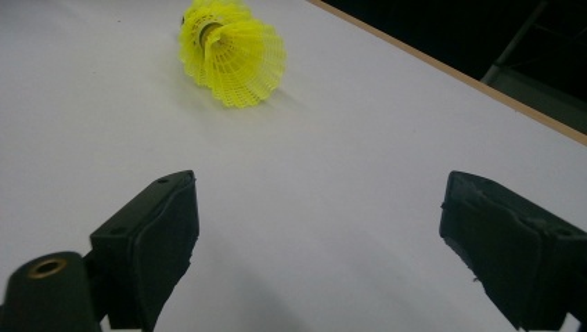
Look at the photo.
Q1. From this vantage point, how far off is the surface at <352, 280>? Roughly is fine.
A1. ~151 mm

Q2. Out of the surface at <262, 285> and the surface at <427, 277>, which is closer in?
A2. the surface at <262, 285>

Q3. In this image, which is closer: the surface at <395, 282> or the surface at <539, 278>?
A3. the surface at <539, 278>

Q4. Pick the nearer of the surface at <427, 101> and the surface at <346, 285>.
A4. the surface at <346, 285>

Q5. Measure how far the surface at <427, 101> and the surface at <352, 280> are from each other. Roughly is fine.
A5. ~231 mm

